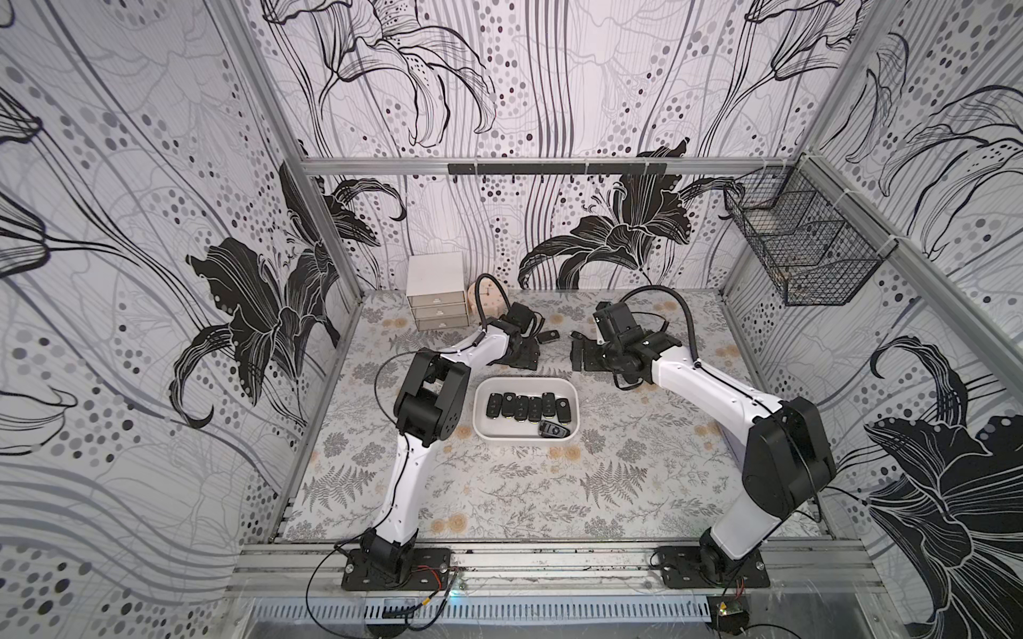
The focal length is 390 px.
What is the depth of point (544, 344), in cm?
110.7
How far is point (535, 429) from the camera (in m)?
0.940
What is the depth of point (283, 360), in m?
0.901
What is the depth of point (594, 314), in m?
0.723
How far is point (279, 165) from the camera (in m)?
0.883
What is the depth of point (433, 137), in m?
0.899
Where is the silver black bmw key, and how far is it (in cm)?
(546, 427), 92.6 cm
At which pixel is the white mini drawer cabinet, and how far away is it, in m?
(435, 281), 1.053 m
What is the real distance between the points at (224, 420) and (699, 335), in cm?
115.2
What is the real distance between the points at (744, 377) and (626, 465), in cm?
41.9
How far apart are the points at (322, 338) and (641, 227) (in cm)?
94.7
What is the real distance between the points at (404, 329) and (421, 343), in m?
0.083
